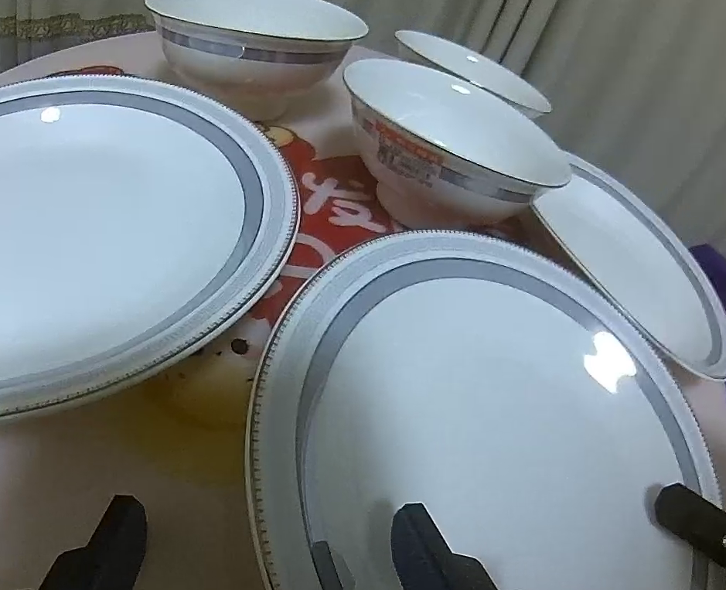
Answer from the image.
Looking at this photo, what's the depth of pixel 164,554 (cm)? Around 12.2 centimeters.
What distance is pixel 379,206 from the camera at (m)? Around 0.265 meters.
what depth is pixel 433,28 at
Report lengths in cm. Around 108.2 centimeters.
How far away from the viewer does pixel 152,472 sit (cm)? Around 13.7 centimeters.
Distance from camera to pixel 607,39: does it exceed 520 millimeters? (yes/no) Yes.
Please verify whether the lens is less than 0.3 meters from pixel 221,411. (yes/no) Yes.
